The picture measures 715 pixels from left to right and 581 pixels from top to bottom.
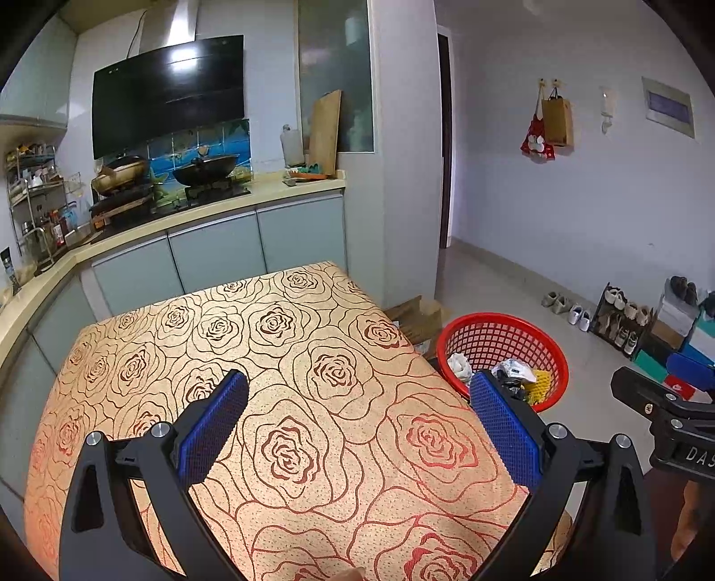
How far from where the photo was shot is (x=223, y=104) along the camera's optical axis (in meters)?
1.028

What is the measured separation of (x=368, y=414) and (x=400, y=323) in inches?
36.39

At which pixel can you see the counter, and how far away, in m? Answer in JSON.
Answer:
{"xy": [215, 210], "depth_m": 0.894}

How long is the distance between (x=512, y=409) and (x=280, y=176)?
5.149ft

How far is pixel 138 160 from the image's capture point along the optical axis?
0.789 m

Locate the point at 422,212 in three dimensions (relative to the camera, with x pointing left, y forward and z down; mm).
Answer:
(-267, 1060, -343)

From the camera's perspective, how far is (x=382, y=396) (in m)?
0.299

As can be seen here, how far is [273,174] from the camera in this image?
140.2 cm

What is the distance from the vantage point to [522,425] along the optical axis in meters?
0.069

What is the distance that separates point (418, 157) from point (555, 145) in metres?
1.209

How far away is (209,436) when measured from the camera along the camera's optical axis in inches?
2.84

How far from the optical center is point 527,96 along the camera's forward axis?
1.269 meters

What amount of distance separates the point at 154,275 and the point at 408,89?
117.2 cm

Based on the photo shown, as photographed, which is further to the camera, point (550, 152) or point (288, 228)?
point (550, 152)

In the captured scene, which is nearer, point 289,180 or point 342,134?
point 342,134

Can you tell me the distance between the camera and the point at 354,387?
311mm

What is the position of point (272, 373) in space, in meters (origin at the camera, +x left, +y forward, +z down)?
(0.107, 0.331, 0.098)

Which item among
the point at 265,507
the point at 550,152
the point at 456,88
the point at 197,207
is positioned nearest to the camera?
the point at 265,507

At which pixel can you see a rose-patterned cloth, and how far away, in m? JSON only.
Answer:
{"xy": [286, 358], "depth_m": 0.356}
